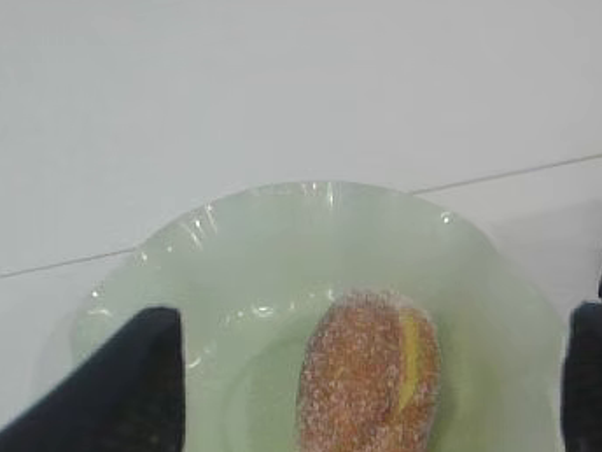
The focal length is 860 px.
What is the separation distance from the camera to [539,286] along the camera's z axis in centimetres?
47.6

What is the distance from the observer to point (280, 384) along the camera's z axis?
0.435 metres

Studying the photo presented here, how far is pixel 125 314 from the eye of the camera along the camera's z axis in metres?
0.418

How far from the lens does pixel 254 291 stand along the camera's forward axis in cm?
45.9

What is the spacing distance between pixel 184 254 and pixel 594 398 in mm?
349

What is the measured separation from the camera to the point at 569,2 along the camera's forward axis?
2.238 feet

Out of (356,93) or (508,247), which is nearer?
(508,247)

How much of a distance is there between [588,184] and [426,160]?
104mm

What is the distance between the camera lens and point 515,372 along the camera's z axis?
389mm

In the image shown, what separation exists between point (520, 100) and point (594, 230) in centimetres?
12.9

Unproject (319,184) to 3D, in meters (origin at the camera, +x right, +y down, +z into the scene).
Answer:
(0.010, -0.022, 0.459)

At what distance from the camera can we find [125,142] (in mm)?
578

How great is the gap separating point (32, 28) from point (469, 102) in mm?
347

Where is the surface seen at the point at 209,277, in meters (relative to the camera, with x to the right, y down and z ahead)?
(-0.047, 0.026, 0.449)

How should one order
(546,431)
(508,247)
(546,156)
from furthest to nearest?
(546,156), (508,247), (546,431)

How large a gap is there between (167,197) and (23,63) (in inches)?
7.61

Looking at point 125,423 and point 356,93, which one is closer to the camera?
point 125,423

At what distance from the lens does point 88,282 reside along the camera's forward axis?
492 millimetres

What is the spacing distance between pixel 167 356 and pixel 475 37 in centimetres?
58.3

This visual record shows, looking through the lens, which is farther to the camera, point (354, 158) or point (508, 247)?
point (354, 158)

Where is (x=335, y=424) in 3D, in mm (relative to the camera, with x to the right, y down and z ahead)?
(14, 80, 358)

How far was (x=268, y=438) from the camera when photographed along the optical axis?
16.34 inches

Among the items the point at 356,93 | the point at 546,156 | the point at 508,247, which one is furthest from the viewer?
the point at 356,93
